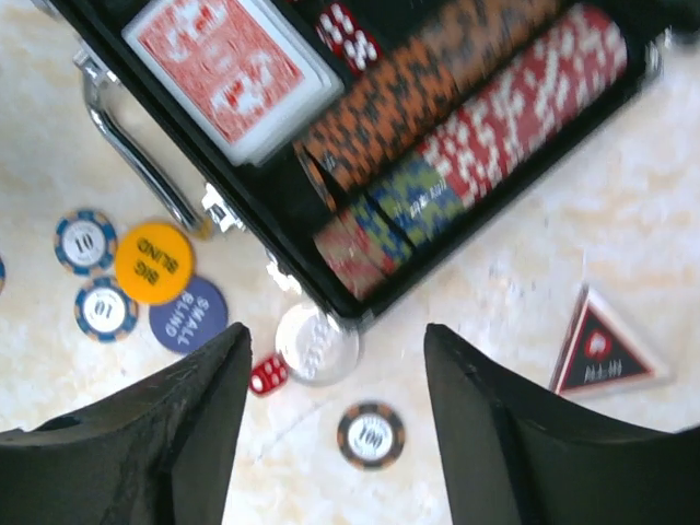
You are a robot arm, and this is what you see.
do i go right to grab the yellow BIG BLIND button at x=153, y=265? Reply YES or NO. NO
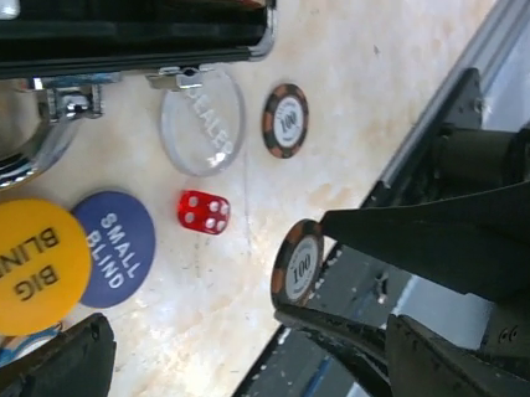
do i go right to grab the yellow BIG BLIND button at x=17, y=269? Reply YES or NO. NO
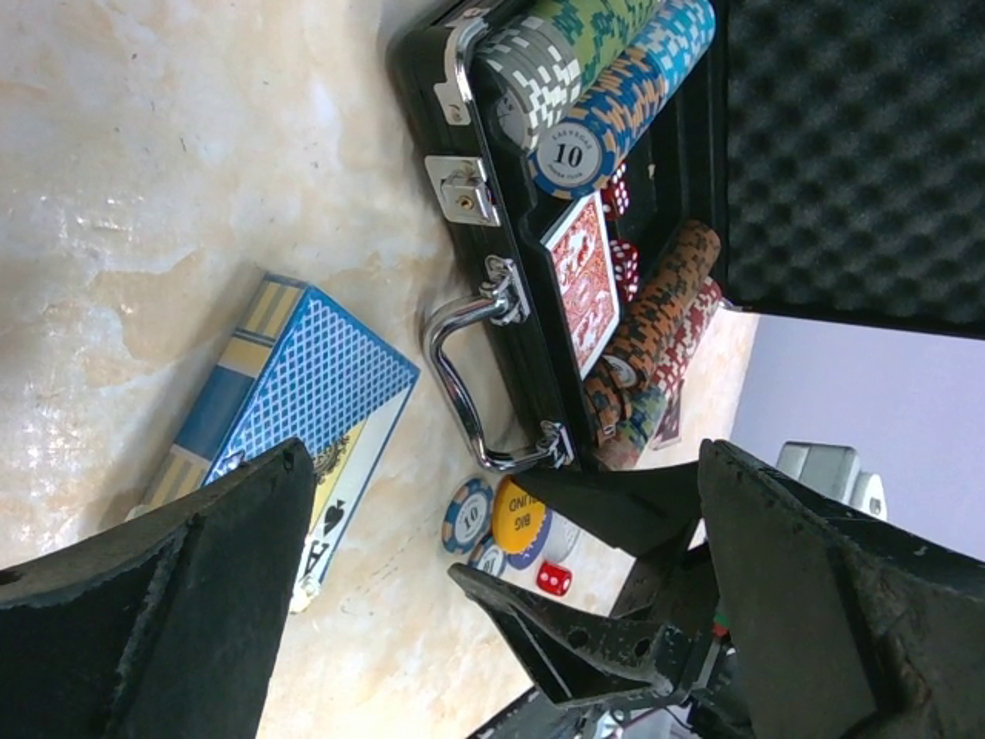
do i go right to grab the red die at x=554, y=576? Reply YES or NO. YES
